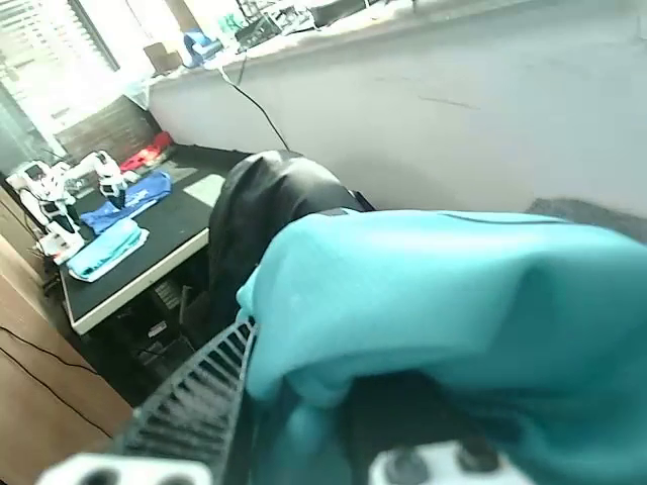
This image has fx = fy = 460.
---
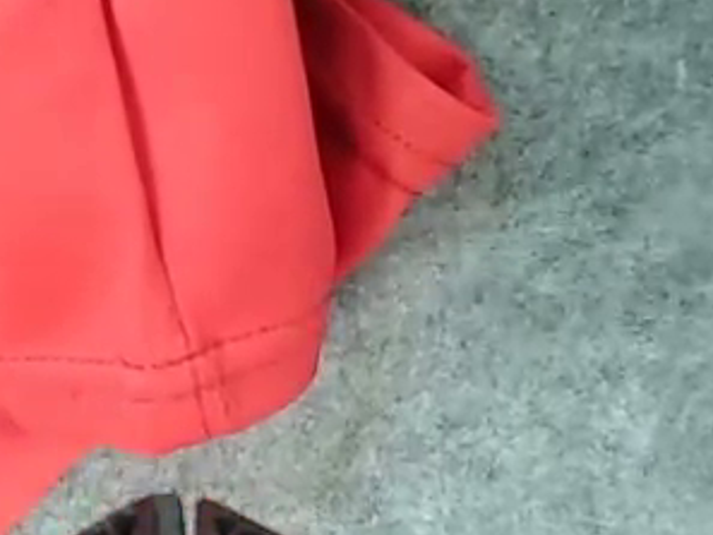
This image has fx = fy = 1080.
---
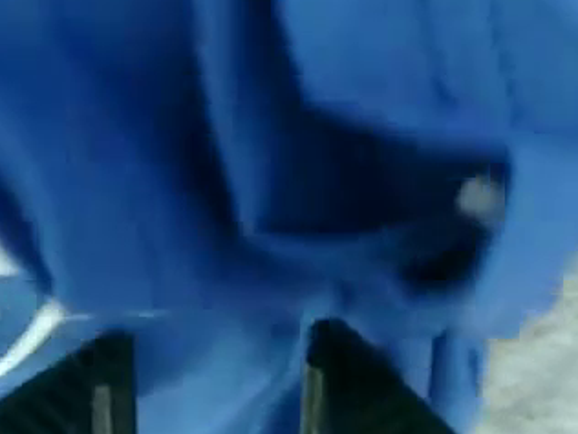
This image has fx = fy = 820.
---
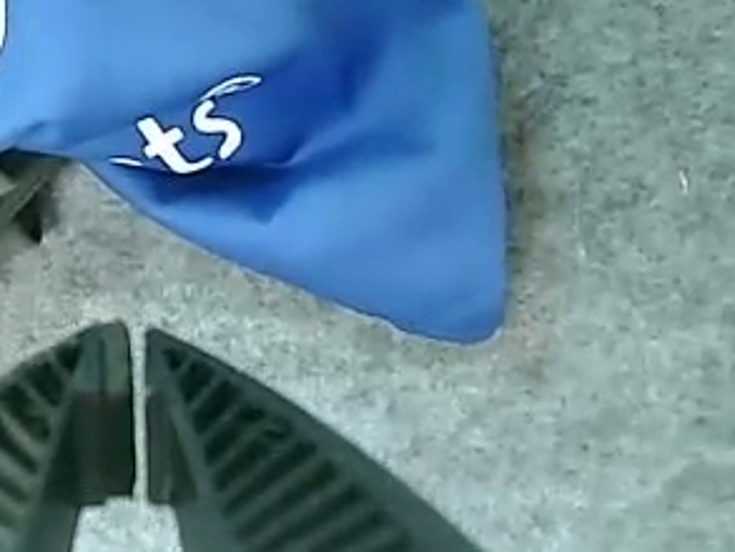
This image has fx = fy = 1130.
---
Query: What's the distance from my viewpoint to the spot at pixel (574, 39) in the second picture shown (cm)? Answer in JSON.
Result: {"answer_cm": 20.4}
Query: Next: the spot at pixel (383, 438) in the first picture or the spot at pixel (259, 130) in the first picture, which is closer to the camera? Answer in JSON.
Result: {"answer": "spot at pixel (383, 438) in the first picture"}
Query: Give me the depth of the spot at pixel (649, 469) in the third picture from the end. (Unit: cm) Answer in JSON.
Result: {"answer_cm": 21.4}
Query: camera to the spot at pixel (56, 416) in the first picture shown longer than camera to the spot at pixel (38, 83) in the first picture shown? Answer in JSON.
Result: {"answer": false}
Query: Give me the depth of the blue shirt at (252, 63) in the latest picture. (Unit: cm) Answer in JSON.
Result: {"answer_cm": 19.5}
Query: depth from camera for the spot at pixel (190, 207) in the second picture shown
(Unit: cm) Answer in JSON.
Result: {"answer_cm": 15.5}
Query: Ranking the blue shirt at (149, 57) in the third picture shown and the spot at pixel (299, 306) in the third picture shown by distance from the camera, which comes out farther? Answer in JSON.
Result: {"answer": "spot at pixel (299, 306) in the third picture shown"}
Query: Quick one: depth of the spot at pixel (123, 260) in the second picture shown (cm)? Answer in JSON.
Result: {"answer_cm": 15.5}
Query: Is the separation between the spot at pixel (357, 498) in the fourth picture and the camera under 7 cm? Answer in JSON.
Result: {"answer": false}
